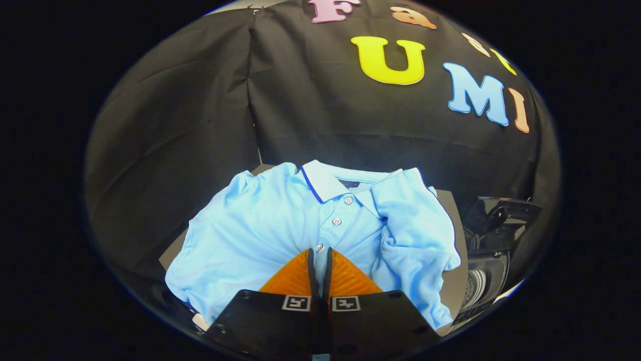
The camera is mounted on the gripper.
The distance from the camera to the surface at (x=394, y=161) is twenty-eight inches.
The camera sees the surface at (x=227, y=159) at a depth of twenty-four inches.
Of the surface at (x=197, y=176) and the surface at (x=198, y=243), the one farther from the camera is the surface at (x=197, y=176).
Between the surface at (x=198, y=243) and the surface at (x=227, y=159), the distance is twenty-two inches.
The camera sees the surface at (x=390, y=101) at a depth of twenty-two inches.
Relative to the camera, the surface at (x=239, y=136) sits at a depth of twenty-three inches.
